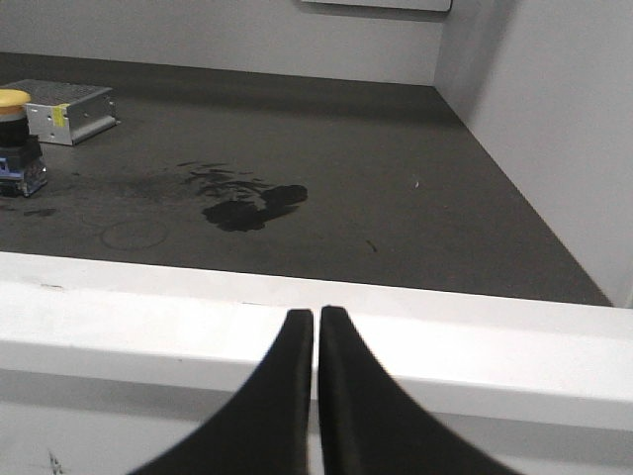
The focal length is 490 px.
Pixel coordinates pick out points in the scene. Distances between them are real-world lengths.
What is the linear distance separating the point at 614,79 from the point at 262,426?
362 mm

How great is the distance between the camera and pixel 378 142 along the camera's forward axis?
58.4 centimetres

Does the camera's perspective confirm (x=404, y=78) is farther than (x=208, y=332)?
Yes

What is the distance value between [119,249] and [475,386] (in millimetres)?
236

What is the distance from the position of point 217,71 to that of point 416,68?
385 mm

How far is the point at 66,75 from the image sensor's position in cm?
80.6

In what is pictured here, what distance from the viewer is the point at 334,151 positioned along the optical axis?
0.54 meters

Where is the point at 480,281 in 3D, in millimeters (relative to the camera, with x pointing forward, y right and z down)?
(319, 107, 39)

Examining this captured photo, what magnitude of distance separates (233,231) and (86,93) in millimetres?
305

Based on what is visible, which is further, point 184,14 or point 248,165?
point 184,14

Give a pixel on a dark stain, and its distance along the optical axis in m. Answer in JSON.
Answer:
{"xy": [246, 210], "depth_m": 0.394}

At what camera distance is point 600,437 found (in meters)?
0.22

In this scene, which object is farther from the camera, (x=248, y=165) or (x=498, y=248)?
(x=248, y=165)

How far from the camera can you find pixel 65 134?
494 mm

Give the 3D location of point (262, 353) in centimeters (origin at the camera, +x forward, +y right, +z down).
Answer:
(22.3, -2.4, 6.0)

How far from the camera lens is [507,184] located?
0.48m

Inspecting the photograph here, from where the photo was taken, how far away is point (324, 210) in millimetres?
403

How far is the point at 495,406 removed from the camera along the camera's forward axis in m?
0.22
